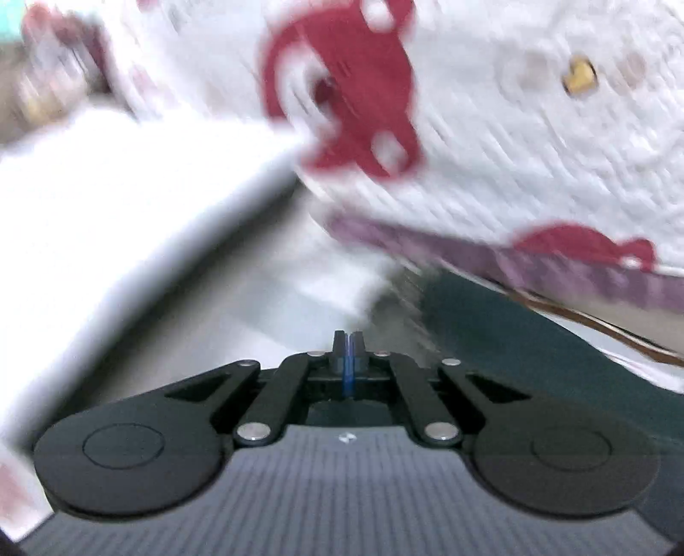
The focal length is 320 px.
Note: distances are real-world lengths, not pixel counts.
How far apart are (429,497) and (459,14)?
337 millimetres

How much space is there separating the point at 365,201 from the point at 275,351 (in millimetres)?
200

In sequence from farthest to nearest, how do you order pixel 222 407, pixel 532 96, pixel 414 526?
1. pixel 532 96
2. pixel 222 407
3. pixel 414 526

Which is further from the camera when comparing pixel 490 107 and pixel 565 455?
pixel 490 107

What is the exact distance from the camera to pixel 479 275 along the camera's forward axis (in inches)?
13.30

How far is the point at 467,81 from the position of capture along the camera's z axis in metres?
0.254

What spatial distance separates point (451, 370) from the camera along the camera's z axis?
9.1 centimetres

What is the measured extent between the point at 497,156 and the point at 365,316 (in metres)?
0.198

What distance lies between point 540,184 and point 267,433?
31.3 cm

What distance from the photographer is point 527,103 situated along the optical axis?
0.236 m

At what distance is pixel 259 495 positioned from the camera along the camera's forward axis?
43mm

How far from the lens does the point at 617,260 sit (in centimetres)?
25.2

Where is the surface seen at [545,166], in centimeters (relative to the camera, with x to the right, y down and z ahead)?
(19.1, -9.4, 25.5)

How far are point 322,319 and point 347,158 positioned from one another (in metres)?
0.189

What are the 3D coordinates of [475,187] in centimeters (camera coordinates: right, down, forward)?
(13.2, -7.8, 30.3)

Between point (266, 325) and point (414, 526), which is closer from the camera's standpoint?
point (414, 526)

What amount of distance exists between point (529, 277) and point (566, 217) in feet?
0.257

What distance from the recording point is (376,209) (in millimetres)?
361

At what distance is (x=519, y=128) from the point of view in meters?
0.251

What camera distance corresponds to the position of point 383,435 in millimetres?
60

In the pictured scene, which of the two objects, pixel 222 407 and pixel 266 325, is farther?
pixel 266 325

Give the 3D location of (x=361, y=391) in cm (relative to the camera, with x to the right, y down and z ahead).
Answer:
(0.6, 4.2, 10.1)

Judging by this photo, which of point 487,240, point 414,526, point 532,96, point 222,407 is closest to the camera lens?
point 414,526
